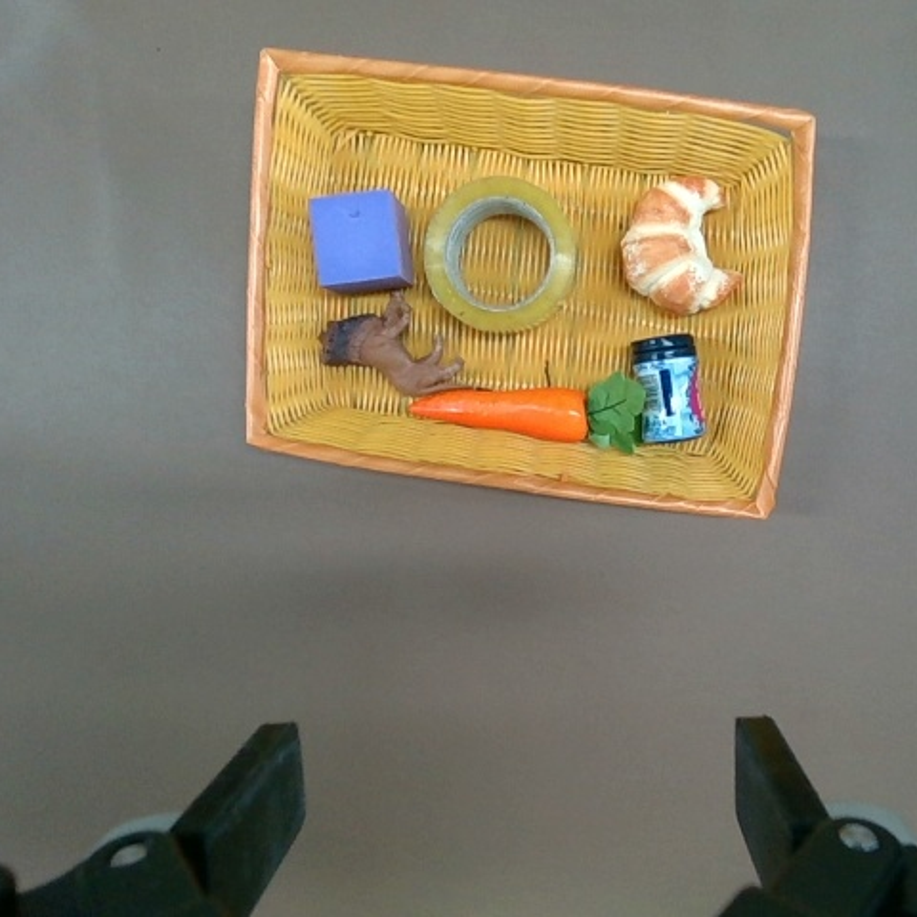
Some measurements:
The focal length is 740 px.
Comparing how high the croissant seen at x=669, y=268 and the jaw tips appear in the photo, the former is higher.
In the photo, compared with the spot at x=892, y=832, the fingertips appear higher.
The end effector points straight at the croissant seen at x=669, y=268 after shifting 8.7 centimeters to the right and 15.6 centimeters up.
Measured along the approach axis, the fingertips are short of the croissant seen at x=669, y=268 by 39.6 centimeters.
